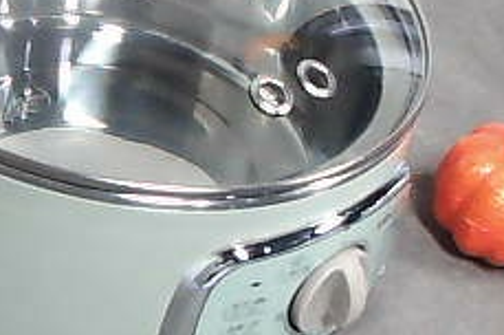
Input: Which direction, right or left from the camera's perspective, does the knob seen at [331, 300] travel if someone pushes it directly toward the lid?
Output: Left
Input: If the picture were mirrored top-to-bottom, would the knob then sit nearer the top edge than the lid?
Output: Yes
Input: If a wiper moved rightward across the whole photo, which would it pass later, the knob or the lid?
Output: The knob
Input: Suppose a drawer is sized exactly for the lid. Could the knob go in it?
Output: Yes
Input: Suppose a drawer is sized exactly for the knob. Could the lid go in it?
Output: No
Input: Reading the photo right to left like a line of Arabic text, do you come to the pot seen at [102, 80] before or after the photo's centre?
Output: After
